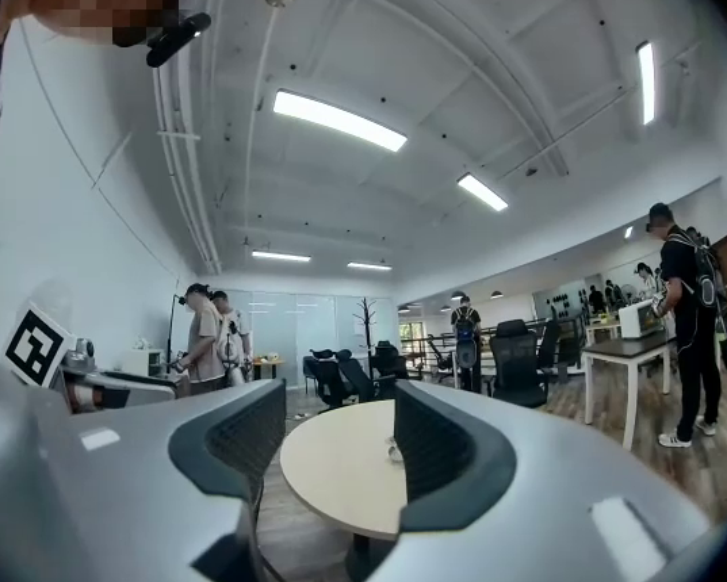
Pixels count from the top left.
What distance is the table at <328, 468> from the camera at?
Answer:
The z-distance from the camera to the table at <328, 468> is 0.53 m.
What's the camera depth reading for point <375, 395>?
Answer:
The estimated depth of point <375, 395> from the camera is 2.42 m.
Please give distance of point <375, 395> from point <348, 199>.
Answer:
The segment joining point <375, 395> and point <348, 199> has a length of 3.36 m.
